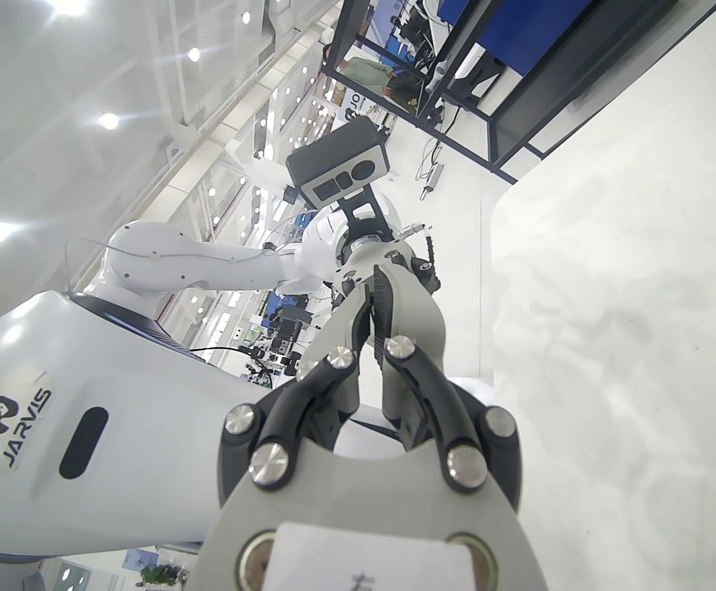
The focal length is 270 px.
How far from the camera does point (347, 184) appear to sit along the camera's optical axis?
0.631ft

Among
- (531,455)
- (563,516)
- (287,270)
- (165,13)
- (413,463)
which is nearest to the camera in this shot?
(413,463)

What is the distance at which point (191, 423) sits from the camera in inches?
12.60

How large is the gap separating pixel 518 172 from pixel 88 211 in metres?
5.036

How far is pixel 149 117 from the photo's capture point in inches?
142.45

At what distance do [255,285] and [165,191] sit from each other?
486.1cm

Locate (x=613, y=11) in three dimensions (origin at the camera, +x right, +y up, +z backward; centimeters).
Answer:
(64.8, 71.8, -62.0)

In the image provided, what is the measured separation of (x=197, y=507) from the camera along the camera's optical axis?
302mm

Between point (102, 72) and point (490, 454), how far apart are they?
187.53 inches

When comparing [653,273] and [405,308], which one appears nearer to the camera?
[405,308]

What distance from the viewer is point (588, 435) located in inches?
8.39

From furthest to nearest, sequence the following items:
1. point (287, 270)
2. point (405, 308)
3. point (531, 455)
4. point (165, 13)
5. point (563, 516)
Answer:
point (165, 13)
point (287, 270)
point (531, 455)
point (563, 516)
point (405, 308)

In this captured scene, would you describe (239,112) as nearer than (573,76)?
No

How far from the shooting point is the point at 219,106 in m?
4.599

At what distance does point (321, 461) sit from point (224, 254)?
17.49 inches

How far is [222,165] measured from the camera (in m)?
4.623

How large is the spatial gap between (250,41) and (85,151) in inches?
139.62

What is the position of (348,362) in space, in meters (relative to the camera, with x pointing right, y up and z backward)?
(-0.005, -0.025, -0.085)

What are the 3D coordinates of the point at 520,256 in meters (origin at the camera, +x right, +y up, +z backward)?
(0.207, 0.036, -0.358)

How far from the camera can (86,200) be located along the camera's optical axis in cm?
329.4

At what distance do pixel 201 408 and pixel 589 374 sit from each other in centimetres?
43.3

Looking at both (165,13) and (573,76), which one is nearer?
(573,76)

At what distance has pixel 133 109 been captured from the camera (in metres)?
3.333
